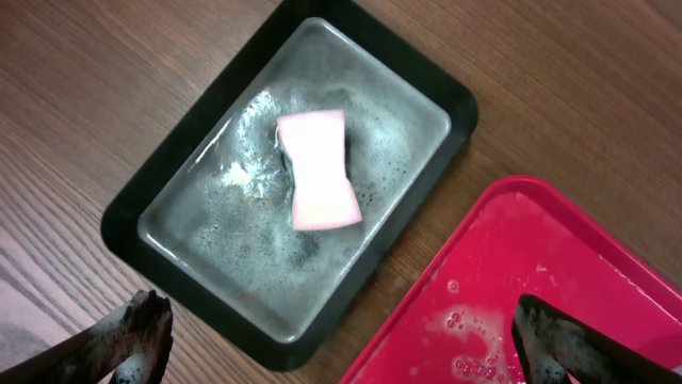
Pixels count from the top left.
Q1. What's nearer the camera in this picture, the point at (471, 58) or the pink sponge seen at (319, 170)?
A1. pink sponge seen at (319, 170)

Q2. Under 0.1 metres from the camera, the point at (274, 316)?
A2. No

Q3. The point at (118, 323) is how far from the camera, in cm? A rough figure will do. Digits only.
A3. 8

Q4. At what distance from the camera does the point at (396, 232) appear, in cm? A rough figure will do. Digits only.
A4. 27

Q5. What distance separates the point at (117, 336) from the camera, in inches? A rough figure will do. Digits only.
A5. 3

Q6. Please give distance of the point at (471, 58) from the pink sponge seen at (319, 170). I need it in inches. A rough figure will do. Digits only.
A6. 7

